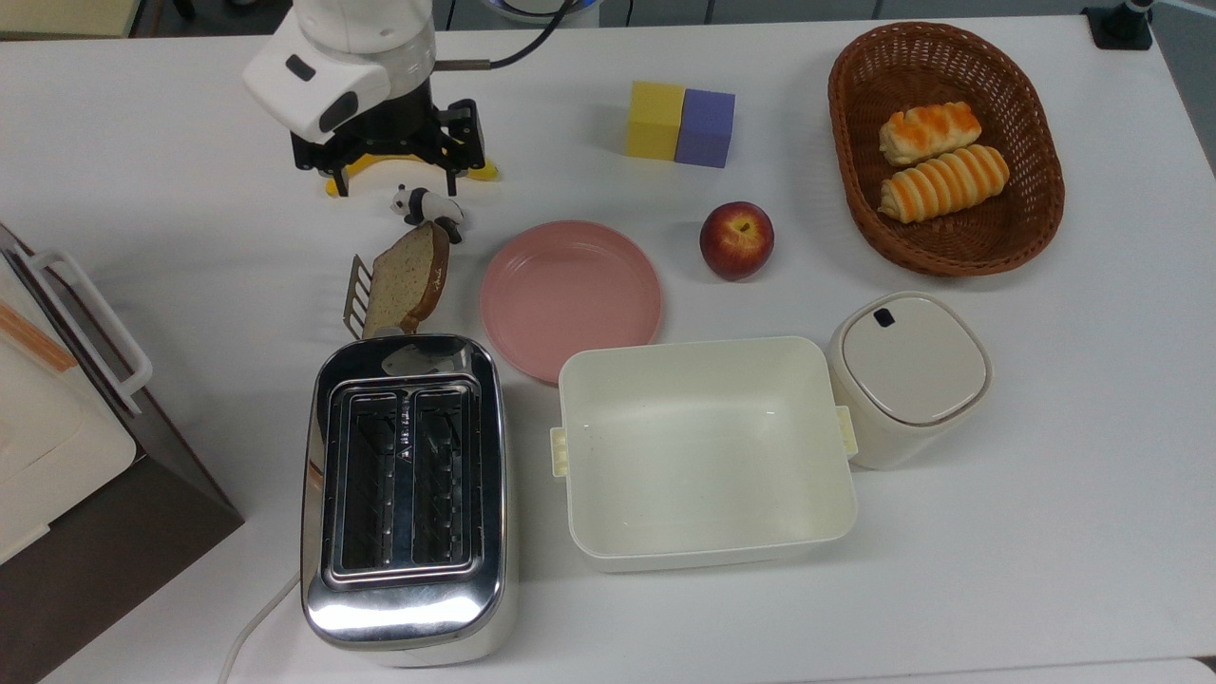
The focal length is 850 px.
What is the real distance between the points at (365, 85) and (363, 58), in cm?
1.8
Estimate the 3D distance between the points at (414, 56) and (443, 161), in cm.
14.8
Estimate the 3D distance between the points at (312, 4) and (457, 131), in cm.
17.7
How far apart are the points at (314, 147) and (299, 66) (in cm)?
15.7
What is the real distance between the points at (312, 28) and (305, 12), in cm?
0.9
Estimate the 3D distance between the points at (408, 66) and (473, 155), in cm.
14.1
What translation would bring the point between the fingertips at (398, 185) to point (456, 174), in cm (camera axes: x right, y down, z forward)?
5.5, -0.6, -2.0
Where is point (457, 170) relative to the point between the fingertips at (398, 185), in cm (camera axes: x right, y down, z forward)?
5.8, -0.6, -3.5
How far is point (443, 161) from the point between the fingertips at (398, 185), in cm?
6.9
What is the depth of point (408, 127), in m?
0.627
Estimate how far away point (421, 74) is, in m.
0.583
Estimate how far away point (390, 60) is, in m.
0.548
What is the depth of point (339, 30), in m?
0.522
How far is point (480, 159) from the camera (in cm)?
70.5
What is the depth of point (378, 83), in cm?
55.7
